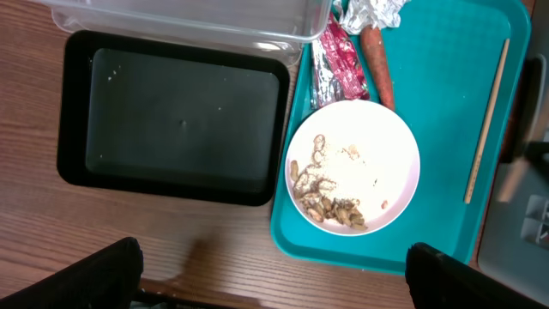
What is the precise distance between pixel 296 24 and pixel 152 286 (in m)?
0.418

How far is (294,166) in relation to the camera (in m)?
0.386

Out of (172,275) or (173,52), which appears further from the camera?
(172,275)

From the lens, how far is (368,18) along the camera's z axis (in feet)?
1.155

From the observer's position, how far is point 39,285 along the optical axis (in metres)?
0.062

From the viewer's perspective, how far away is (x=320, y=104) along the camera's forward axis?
1.236ft

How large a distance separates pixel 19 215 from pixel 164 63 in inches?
11.32

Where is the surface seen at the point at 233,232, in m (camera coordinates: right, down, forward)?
(-0.059, 0.109, 0.397)

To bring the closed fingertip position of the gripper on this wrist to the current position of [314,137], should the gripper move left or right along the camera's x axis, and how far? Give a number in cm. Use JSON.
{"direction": "right", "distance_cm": 5.5}

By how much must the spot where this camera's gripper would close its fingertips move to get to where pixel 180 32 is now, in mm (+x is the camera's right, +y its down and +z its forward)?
(-105, -171, 214)

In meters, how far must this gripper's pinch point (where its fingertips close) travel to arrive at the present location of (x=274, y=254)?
0.328

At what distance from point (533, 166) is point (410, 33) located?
242 millimetres

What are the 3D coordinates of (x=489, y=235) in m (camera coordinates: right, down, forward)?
(0.320, 0.120, 0.412)

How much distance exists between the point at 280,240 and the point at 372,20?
31.8 centimetres

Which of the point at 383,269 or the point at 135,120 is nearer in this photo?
the point at 135,120

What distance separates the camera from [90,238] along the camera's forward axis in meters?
0.386

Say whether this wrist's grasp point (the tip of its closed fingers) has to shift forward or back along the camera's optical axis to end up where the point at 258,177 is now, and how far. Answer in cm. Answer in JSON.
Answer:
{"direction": "forward", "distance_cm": 29.6}

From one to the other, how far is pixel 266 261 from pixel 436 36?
40.0 centimetres

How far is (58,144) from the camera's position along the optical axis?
1.121 ft

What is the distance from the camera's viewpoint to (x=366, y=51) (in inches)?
14.30

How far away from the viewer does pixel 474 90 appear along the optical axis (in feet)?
1.305

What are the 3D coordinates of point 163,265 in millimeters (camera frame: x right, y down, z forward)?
(-160, 158, 396)

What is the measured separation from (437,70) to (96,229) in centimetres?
52.8

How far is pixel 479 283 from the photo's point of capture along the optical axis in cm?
6.5
